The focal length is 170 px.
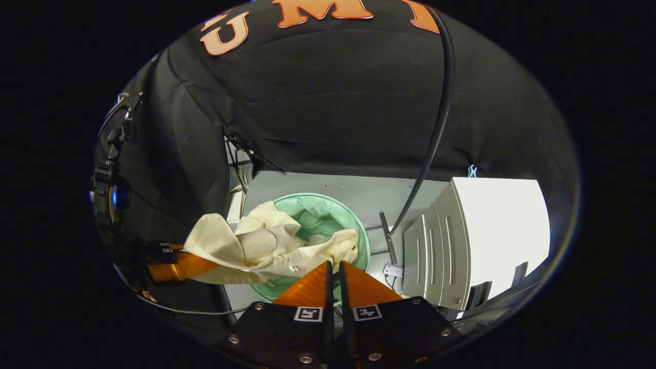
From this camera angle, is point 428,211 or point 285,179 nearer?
point 428,211

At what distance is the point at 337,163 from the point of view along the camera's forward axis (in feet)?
3.417

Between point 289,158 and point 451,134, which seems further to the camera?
point 289,158

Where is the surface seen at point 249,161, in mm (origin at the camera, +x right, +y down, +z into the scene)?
(-616, -239, 1138)

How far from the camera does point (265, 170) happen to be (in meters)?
1.209

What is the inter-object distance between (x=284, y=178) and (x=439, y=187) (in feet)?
3.778

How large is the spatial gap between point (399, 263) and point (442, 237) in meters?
0.460

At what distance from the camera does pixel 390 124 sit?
72.9 cm

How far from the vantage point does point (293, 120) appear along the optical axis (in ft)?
2.514

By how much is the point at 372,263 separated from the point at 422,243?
1.114 feet

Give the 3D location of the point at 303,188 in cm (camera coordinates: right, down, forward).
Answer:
(-17.6, 0.3, 109.2)

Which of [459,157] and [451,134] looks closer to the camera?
[451,134]

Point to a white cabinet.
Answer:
[492, 230]

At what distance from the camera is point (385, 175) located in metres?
1.058

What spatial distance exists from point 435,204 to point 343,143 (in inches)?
23.99

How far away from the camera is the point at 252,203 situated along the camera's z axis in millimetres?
1049

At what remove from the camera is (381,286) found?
0.095 metres

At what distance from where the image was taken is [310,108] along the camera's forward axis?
0.701 metres
